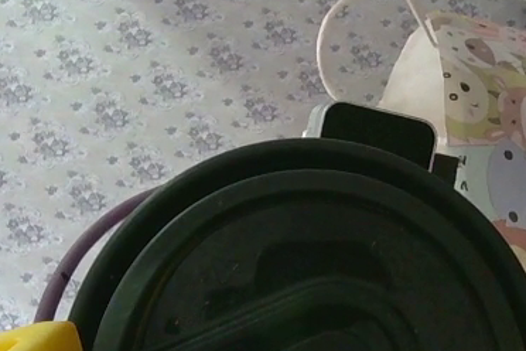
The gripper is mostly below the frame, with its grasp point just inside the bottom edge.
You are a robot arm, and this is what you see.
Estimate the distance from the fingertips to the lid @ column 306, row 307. roughly 8 millimetres
